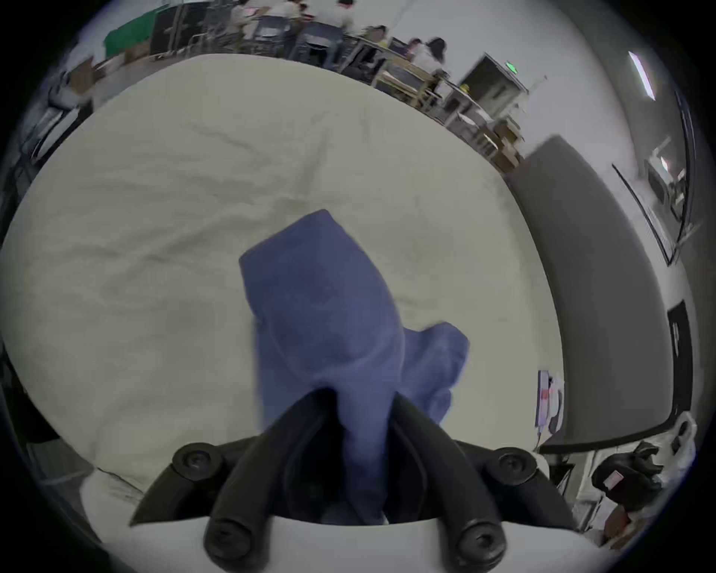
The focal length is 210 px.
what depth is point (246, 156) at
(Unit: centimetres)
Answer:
29.7
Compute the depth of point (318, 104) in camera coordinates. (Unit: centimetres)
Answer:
47.2
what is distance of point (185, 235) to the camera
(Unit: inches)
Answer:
8.4
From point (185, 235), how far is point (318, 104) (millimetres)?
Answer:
554
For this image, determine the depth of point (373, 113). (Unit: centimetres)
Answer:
58.3
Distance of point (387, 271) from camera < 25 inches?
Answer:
Yes
